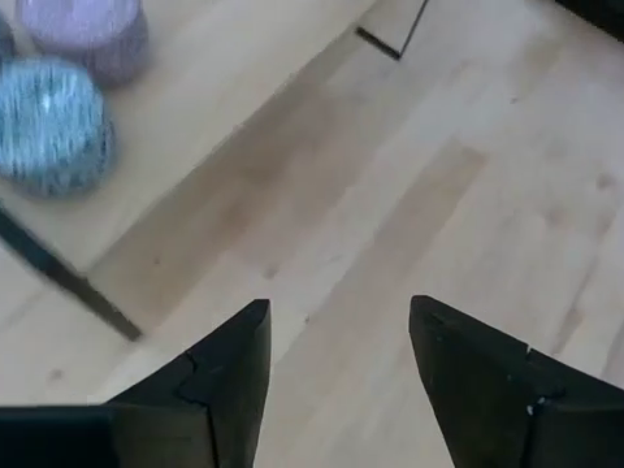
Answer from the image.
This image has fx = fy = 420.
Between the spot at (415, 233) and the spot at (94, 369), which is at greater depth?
The spot at (415, 233).
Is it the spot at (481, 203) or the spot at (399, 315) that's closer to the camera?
The spot at (399, 315).
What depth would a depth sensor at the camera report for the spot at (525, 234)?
42 centimetres.
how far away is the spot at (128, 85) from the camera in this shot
24 centimetres.
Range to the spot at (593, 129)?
49 centimetres.
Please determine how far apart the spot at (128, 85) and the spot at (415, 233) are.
28 centimetres.
